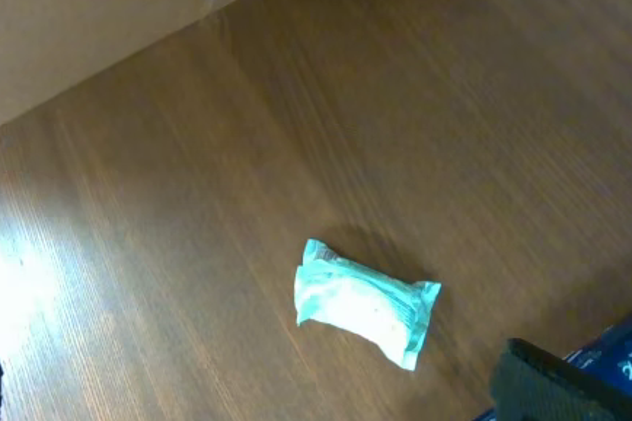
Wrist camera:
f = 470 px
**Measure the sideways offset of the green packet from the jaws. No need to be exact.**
0.07 m right

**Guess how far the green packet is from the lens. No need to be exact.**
approximately 0.39 m

